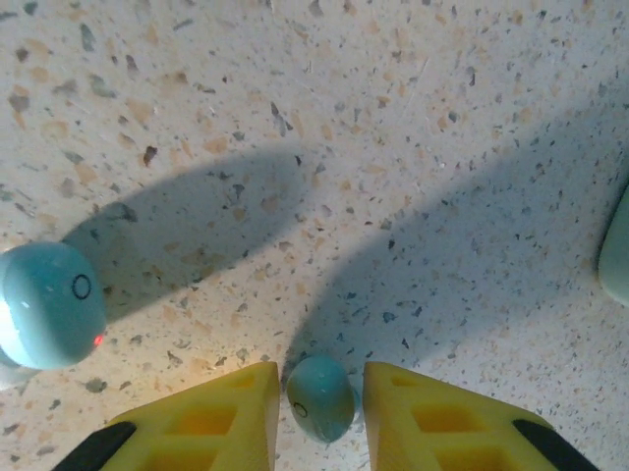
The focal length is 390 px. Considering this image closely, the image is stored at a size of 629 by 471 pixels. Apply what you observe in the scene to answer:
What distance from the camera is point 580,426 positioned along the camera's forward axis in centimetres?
17.1

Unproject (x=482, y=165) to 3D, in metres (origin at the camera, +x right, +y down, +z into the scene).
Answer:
(0.045, -0.020, 0.104)

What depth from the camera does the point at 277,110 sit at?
0.078m

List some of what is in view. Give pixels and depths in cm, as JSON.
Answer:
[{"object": "table", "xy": [393, 147], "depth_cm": 9.1}]

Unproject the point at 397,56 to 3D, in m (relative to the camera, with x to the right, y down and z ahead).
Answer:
(0.018, -0.041, 0.085)

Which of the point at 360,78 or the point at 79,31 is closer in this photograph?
the point at 79,31

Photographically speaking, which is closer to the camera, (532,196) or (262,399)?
(262,399)

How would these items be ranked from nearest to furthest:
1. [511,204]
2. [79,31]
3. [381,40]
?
[79,31]
[381,40]
[511,204]

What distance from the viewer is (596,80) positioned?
11.3 cm

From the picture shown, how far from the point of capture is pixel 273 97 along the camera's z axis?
7.7cm

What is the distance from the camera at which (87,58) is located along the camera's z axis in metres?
0.063

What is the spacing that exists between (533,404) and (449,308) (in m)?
0.072

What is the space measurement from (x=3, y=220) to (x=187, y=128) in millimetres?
34

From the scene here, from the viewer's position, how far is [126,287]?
75mm

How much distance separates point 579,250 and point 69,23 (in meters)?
0.155

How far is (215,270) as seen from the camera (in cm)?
8.2

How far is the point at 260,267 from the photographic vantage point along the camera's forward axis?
0.086 metres

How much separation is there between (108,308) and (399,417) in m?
0.058
